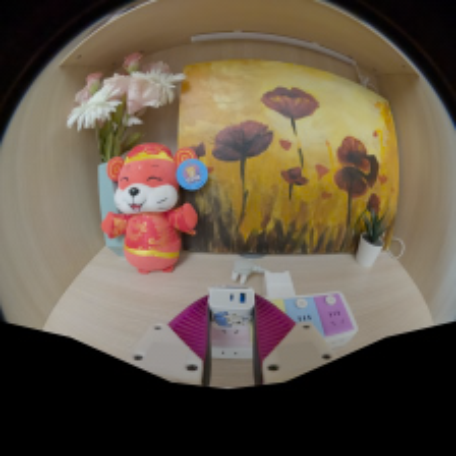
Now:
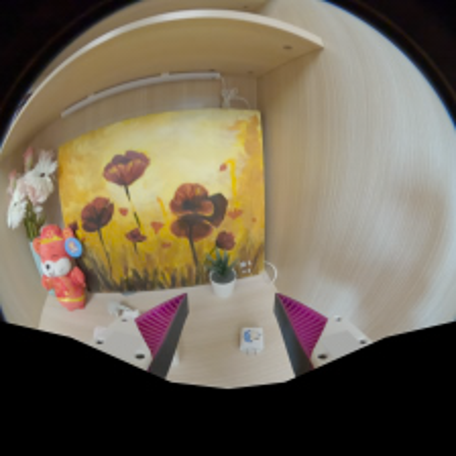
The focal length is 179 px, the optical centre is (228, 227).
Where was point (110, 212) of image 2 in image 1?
[267, 141]
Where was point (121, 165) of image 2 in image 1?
[286, 98]
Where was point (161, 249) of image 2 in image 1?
[320, 199]
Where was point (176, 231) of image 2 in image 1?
[339, 181]
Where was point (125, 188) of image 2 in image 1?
[291, 120]
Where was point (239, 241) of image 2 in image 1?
[382, 207]
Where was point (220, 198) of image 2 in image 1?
[374, 160]
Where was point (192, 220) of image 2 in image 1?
[353, 174]
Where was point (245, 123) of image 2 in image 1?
[382, 105]
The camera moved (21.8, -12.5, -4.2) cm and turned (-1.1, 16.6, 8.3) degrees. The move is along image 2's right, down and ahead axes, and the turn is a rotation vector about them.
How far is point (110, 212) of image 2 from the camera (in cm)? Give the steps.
In image 1: (267, 141)
Lens distortion: too large to triangulate
Estimated depth: about 32.5 cm
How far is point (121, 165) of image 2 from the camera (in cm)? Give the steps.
In image 1: (286, 98)
Lens distortion: too large to triangulate
Estimated depth: about 30.3 cm
